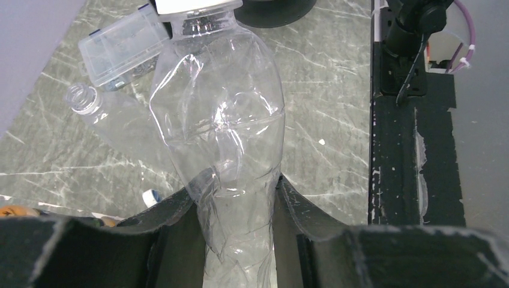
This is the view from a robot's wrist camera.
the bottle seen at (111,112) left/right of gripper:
left
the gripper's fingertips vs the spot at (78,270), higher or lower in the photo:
higher
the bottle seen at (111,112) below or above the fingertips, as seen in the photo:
above
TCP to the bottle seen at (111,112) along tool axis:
5.0in
